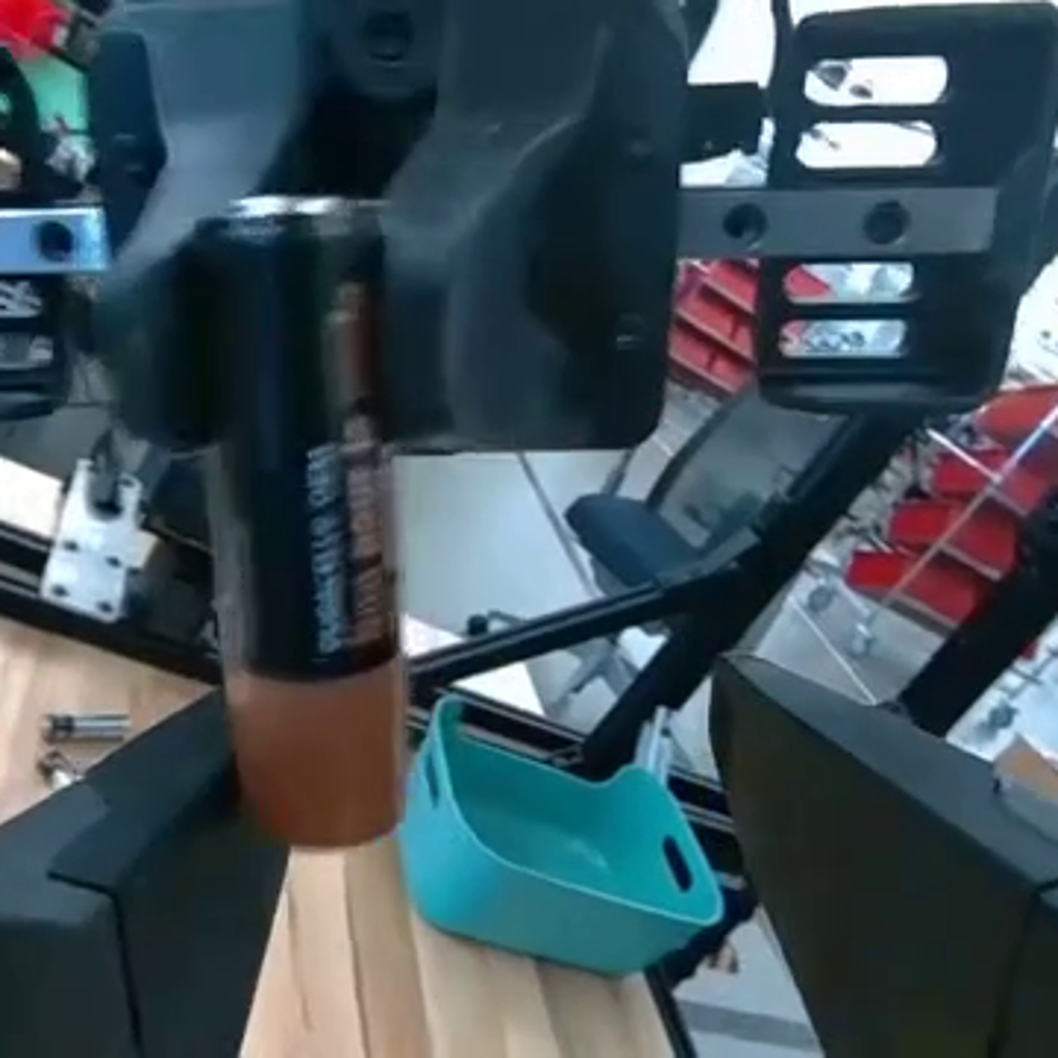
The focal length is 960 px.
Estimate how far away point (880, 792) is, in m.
0.074
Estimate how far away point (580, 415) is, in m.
0.121
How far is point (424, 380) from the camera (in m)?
0.076
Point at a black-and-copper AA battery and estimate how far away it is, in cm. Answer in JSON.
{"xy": [289, 254], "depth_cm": 6.6}
